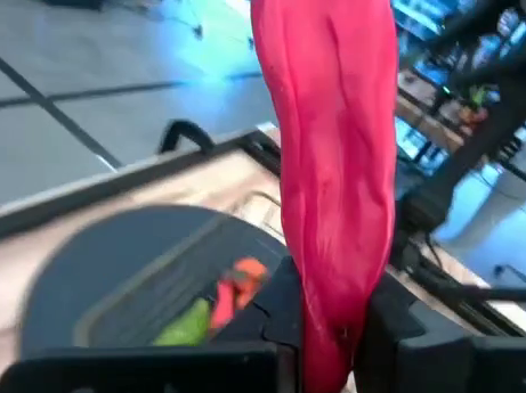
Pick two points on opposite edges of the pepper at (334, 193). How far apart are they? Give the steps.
Physical size ≈ 2.6 cm
Opposite edges: (281, 201), (394, 185)
Size in the image = √((394 − 281)² + (201 − 185)²) = 114 px
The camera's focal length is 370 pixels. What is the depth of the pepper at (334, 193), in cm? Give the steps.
Distance = focal length × physical size ÷ size in the image = 370 × 2.6 ÷ 114 = 8.4 cm
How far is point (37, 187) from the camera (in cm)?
150.2
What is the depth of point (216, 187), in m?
0.648
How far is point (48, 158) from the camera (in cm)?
165.2
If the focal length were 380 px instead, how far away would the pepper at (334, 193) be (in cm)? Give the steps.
Distance = focal length × physical size ÷ size in the image = 380 × 2.6 ÷ 114 = 8.7 cm
